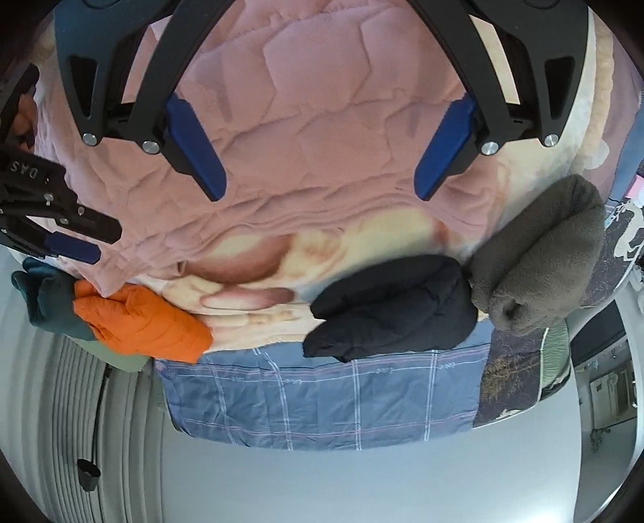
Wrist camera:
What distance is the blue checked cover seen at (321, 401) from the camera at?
92.1 centimeters
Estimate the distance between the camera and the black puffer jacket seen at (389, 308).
30.5 centimeters
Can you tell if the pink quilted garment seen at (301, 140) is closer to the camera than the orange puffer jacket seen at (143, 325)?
Yep
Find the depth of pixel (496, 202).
23.9 centimeters
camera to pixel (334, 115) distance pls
14.8 centimeters
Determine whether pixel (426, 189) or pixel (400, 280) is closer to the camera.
Pixel (426, 189)
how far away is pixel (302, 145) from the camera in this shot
16.6 centimeters
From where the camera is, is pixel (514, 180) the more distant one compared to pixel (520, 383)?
Nope
